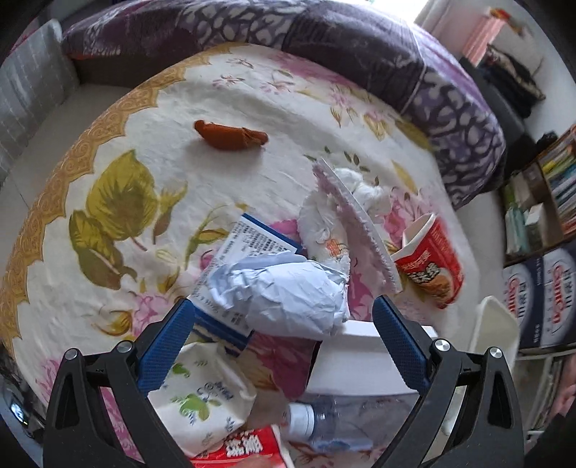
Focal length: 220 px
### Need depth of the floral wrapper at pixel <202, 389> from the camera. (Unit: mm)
Around 124 millimetres.

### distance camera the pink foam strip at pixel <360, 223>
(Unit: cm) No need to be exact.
Close to 18 centimetres.

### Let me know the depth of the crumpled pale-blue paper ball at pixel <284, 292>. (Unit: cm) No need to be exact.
About 12 centimetres from the camera.

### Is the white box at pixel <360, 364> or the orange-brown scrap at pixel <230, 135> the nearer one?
Going with the white box.

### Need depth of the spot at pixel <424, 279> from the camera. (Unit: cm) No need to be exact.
About 18 centimetres from the camera.

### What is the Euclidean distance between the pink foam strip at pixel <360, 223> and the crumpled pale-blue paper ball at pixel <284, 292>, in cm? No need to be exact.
Approximately 9 centimetres.

